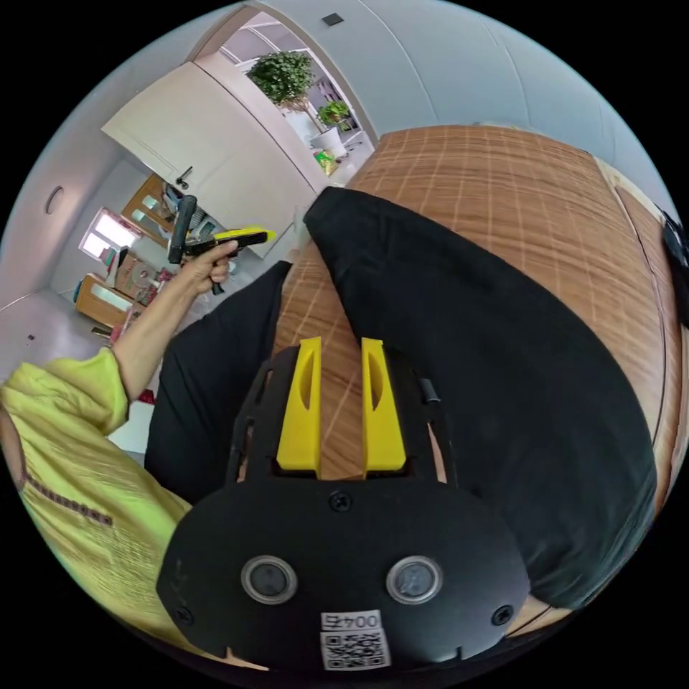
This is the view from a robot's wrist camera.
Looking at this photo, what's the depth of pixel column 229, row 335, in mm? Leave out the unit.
366
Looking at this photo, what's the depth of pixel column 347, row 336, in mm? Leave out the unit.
332
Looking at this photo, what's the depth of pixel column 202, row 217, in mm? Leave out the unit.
1425
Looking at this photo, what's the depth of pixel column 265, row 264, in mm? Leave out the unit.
1736
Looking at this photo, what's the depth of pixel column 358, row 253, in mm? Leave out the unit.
348
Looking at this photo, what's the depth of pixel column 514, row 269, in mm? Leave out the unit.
213
